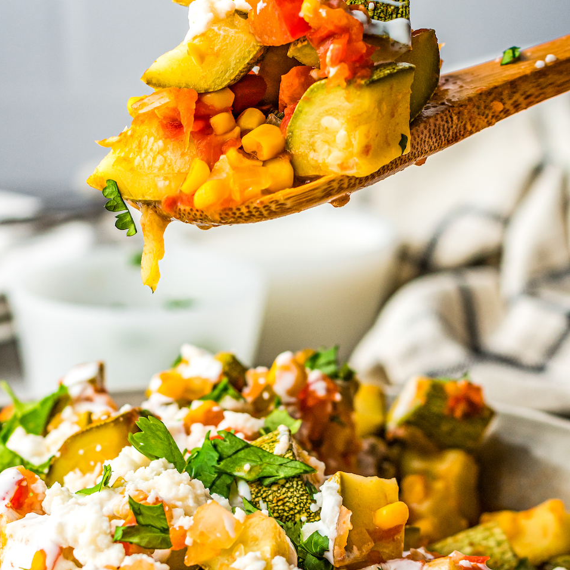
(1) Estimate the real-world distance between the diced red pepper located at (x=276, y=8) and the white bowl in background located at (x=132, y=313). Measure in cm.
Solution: The actual distance between the diced red pepper located at (x=276, y=8) and the white bowl in background located at (x=132, y=313) is close to 22.5 cm.
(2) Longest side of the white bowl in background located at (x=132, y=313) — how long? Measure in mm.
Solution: The actual length of the white bowl in background located at (x=132, y=313) is close to 97 mm.
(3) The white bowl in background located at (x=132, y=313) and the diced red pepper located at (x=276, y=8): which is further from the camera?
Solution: Between the white bowl in background located at (x=132, y=313) and the diced red pepper located at (x=276, y=8), the one lying at greater depth is the white bowl in background.
